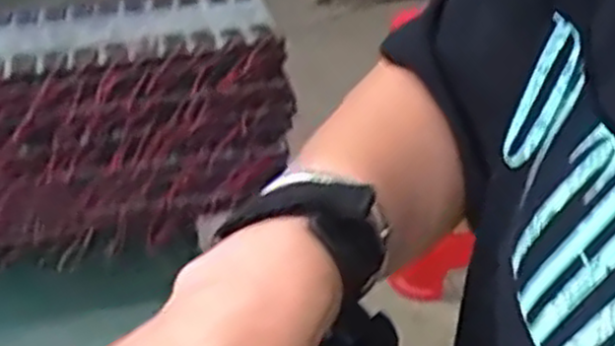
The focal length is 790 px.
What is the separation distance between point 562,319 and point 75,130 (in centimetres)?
27.8

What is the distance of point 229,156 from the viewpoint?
1.464 feet

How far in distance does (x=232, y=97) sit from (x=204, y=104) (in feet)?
0.052

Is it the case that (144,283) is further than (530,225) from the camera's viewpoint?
Yes

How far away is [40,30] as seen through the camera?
0.457 metres

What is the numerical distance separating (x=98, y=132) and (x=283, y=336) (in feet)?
0.746

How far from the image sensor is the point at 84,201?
43.4 centimetres

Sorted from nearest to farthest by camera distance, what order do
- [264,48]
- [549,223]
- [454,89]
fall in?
[549,223] < [454,89] < [264,48]

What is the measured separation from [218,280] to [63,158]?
0.203m

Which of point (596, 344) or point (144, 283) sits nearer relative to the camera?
point (596, 344)

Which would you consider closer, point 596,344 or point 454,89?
point 596,344

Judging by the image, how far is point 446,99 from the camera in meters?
0.354

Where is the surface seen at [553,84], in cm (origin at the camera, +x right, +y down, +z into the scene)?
(8.8, -3.2, 27.8)

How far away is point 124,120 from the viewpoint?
0.425 metres

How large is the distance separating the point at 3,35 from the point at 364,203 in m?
0.266

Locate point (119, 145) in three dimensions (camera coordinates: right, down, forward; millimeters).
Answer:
(-101, -15, 430)

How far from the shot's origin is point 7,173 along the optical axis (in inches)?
16.47

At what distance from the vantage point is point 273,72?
1.436 feet

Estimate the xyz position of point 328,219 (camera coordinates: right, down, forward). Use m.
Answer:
(0.007, 0.016, 0.276)

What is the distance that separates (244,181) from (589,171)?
244 millimetres

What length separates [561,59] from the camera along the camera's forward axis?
274 millimetres

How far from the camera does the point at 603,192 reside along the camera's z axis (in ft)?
0.756

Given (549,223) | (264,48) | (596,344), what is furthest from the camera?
(264,48)
